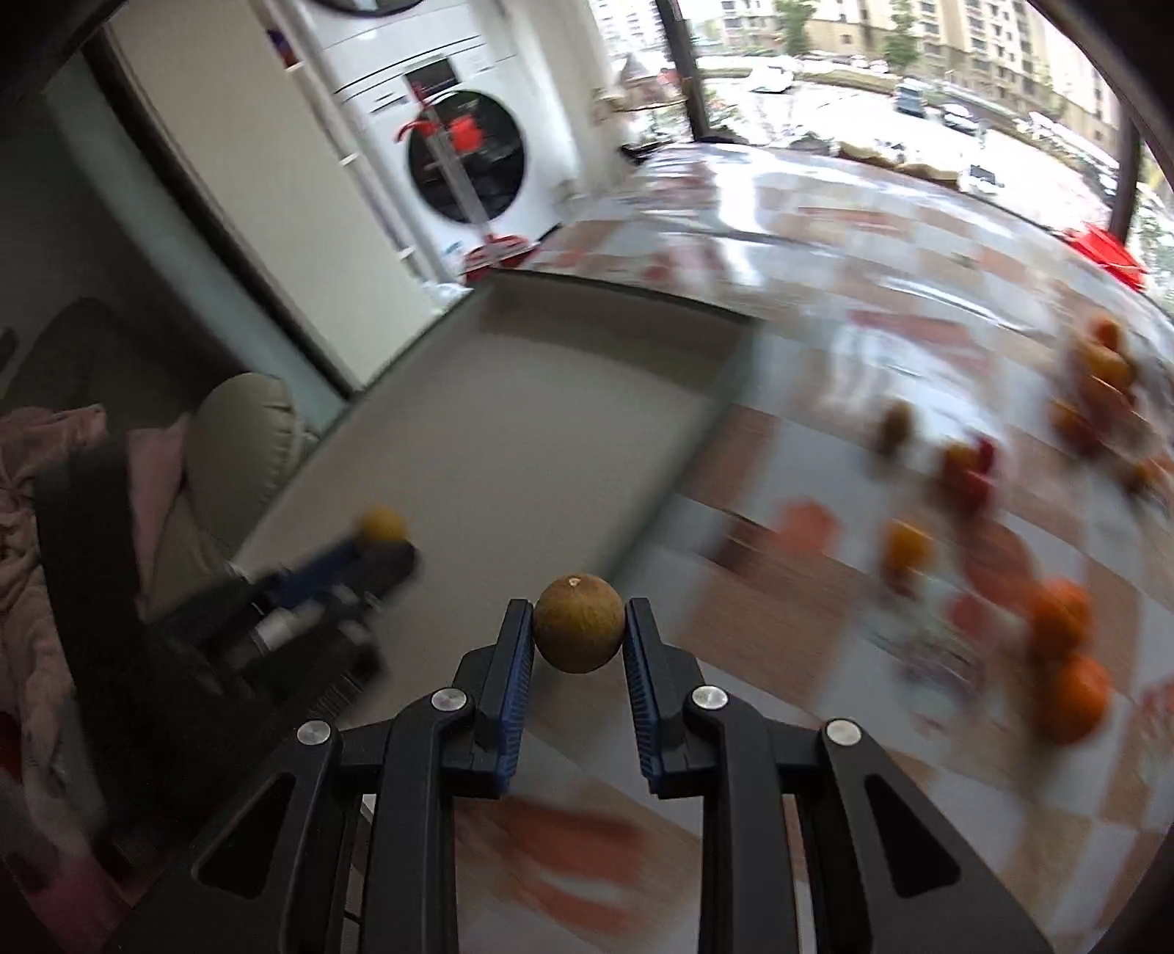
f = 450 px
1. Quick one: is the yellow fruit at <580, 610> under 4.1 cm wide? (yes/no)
Yes.
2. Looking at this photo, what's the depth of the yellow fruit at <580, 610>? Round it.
11 cm, roughly.
